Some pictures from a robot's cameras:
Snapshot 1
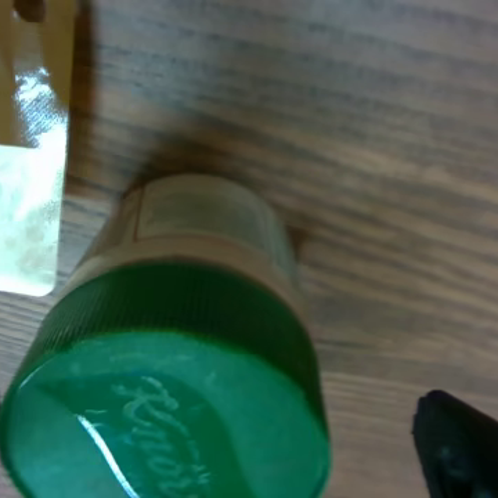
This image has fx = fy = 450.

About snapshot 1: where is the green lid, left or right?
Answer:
left
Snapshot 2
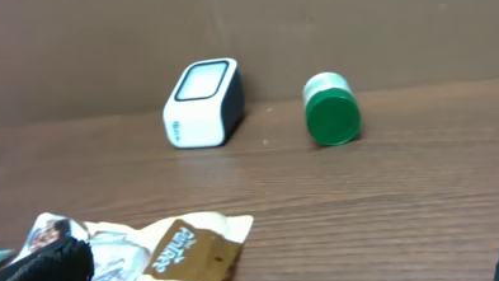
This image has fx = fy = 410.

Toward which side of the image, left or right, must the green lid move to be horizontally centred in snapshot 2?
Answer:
left
